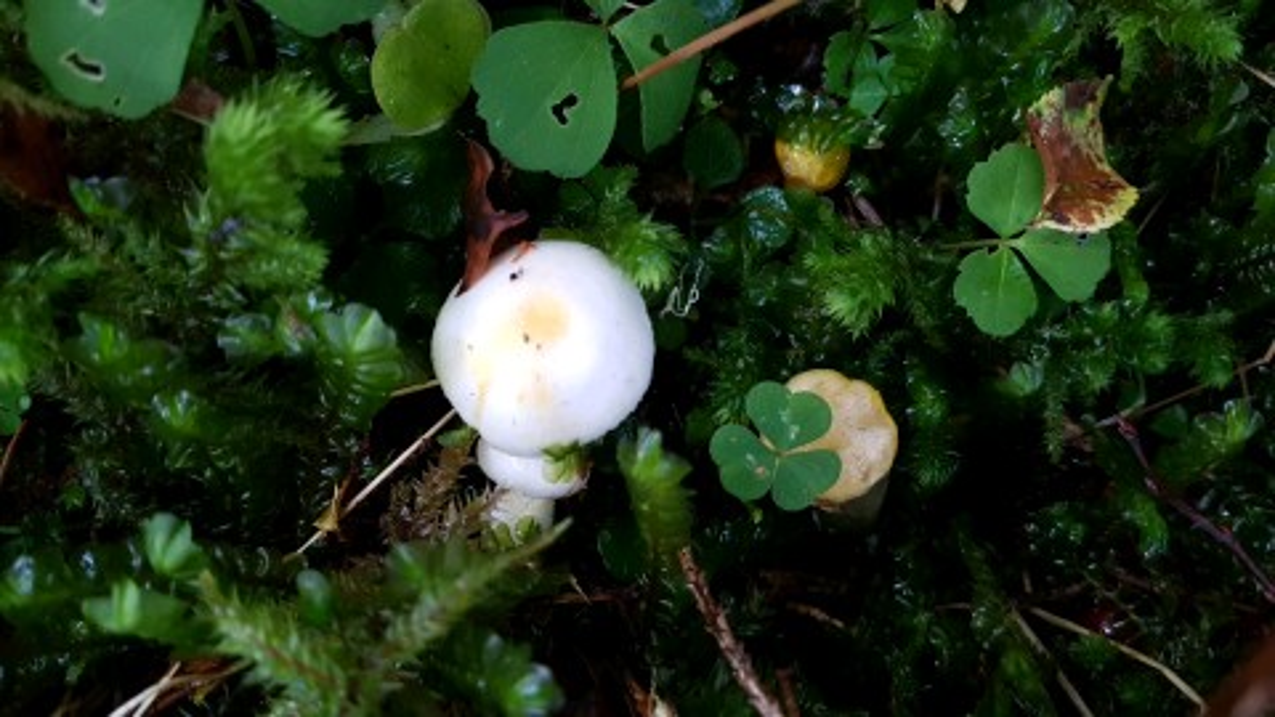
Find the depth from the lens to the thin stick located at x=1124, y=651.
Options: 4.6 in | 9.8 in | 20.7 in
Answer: 9.8 in
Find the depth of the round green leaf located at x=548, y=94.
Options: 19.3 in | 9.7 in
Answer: 9.7 in
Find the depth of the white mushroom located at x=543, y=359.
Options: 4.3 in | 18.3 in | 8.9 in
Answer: 8.9 in
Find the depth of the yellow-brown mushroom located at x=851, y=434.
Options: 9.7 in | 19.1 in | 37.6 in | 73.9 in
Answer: 9.7 in
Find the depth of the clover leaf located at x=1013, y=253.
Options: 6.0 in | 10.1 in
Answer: 10.1 in
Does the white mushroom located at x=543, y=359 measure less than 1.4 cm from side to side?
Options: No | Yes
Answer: No
